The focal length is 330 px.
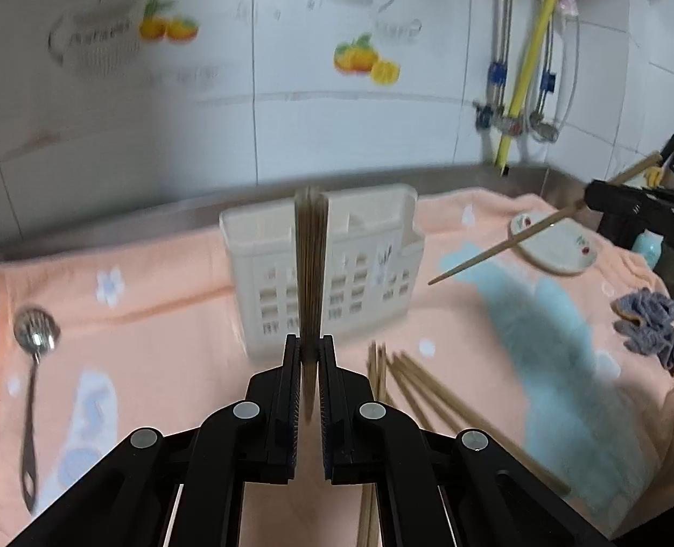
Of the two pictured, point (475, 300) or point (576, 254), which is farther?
point (576, 254)

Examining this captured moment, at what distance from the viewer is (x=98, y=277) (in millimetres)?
322

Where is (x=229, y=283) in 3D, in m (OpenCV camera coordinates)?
(-0.131, 0.012, 0.392)

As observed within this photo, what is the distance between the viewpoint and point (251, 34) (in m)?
0.285

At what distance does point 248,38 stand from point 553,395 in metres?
0.515

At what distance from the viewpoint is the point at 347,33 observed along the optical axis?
325 mm

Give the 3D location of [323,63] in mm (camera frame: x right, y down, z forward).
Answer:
(-11, -250, 340)

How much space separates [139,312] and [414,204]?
339mm

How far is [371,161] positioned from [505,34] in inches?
12.33

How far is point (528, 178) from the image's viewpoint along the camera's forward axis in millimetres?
595

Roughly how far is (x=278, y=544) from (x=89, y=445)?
191 millimetres

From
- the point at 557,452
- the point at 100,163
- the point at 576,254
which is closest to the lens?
the point at 557,452

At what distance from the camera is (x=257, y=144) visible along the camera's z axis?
1.206 ft

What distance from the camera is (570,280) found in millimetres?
457

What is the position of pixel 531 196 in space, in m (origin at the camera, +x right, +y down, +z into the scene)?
(0.400, -0.152, 0.582)

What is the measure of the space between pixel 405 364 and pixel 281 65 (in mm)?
355

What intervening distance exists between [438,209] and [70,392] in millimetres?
561

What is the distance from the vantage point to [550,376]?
31.5 cm

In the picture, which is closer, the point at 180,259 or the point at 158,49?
the point at 158,49

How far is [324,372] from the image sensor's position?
0.101m

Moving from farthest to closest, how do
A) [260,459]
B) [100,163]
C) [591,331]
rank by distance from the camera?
1. [591,331]
2. [100,163]
3. [260,459]

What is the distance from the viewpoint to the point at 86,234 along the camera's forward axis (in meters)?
0.300

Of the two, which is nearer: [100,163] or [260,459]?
[260,459]
